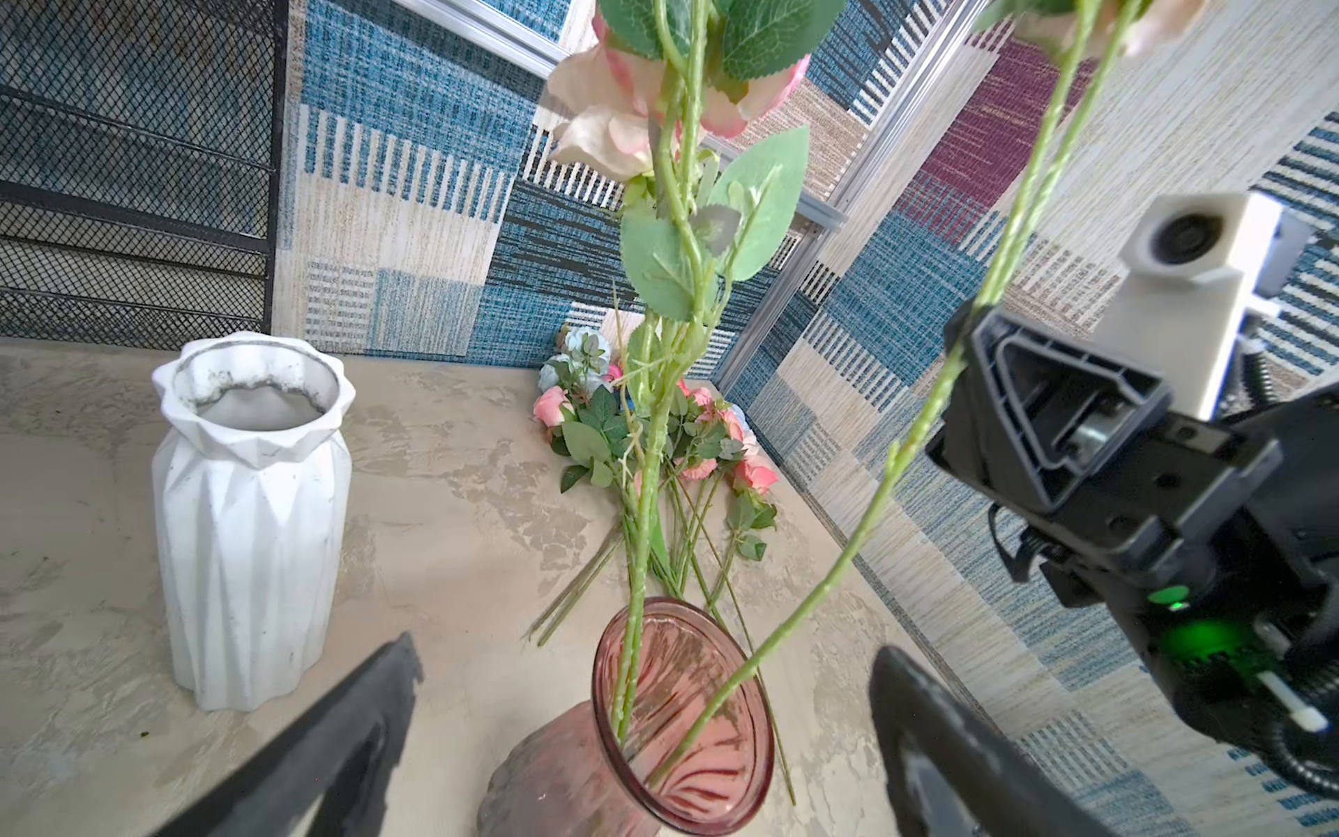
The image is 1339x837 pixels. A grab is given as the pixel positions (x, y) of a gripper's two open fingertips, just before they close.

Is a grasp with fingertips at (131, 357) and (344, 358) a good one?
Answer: No

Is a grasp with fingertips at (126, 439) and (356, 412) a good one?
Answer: Yes

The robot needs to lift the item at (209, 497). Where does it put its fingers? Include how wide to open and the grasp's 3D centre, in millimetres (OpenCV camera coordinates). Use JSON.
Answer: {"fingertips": [[122, 432], [366, 433]], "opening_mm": 90, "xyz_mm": [-184, 13, 225]}

